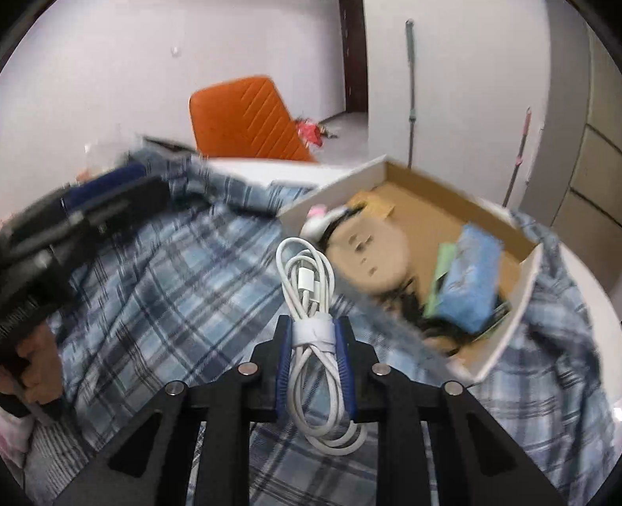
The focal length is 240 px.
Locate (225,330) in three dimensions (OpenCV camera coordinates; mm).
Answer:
(-79, 71, 205)

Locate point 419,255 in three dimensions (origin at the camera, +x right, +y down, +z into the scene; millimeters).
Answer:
(114, 3, 239)

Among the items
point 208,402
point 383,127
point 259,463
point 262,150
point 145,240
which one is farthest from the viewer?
point 383,127

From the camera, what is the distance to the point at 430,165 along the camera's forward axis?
1165mm

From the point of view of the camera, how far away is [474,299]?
0.477 ft

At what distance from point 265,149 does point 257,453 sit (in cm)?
93.4

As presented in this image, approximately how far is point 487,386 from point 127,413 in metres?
0.319

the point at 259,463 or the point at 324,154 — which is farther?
the point at 324,154

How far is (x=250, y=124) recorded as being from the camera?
0.800 m

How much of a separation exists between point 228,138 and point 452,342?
885 millimetres

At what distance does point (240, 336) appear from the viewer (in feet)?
0.656

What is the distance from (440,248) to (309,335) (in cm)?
19.0

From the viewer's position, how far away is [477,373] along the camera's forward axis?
0.398 ft

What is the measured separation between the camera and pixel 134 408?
0.142 meters

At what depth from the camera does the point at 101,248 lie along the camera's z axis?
0.815 feet

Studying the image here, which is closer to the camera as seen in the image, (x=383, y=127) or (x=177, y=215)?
(x=177, y=215)

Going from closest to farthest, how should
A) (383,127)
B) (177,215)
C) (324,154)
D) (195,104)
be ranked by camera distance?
(177,215), (195,104), (383,127), (324,154)

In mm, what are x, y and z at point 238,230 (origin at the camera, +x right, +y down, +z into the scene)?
(-97, -30, 311)

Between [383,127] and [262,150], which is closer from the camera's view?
[262,150]

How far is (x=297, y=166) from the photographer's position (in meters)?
0.440

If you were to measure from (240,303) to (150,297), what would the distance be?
109 millimetres

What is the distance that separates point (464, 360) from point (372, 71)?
4.367 ft

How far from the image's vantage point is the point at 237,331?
204mm
